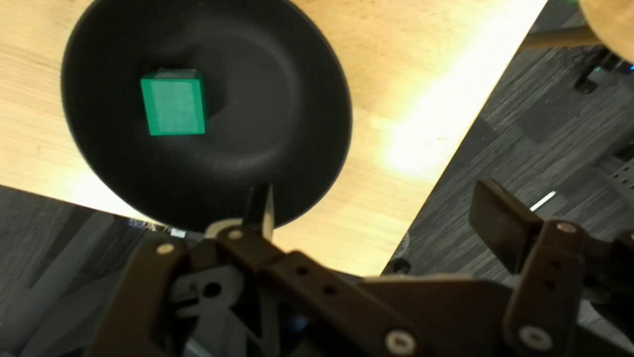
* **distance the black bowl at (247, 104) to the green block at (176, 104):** 2.1 inches
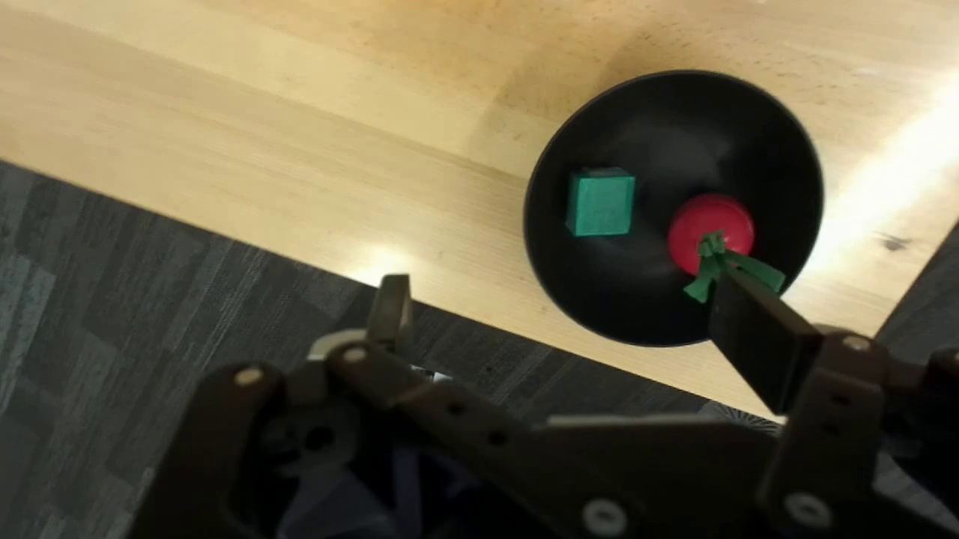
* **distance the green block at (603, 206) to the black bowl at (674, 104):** 3.0 inches
